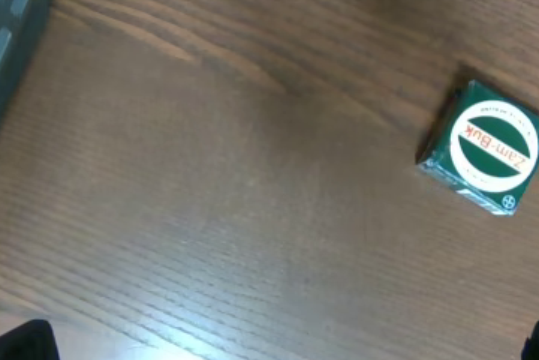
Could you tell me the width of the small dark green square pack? 0.064 metres.
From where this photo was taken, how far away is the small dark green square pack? 0.299 metres.
